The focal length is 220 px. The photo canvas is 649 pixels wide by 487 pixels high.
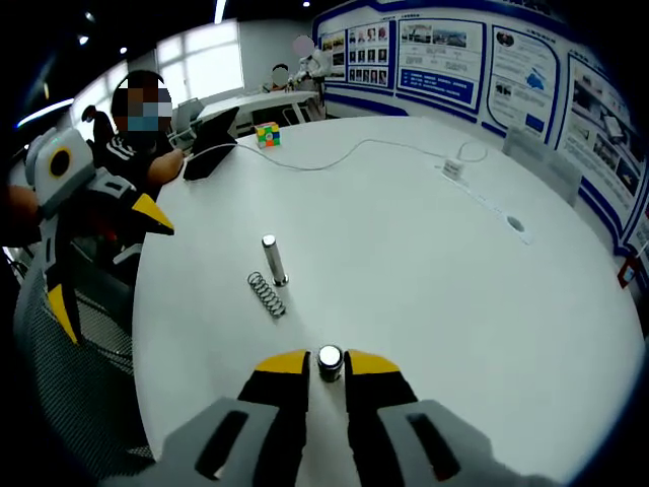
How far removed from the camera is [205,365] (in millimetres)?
145

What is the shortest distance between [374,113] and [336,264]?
3.207 m

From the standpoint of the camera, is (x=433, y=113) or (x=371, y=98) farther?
(x=371, y=98)

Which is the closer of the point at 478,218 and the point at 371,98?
the point at 478,218

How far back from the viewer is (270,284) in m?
0.208

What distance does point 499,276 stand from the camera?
20.4cm

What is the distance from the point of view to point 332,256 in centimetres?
23.2

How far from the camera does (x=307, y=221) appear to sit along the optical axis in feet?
0.893

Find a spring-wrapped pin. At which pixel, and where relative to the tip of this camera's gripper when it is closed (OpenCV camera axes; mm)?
[331, 358], offset (-2, -3, -20)

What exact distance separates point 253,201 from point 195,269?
0.141m

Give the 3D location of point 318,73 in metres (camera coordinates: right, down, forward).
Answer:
(-0.100, -1.887, 1.705)

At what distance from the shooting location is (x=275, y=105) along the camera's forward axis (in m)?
1.587

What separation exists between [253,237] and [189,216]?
14.7 cm

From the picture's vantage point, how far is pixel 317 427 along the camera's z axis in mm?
117

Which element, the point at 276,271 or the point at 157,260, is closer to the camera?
the point at 276,271

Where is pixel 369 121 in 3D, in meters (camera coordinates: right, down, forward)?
(0.151, -0.471, 0.668)

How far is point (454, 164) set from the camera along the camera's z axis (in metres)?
0.341

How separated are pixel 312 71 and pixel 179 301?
249.1cm
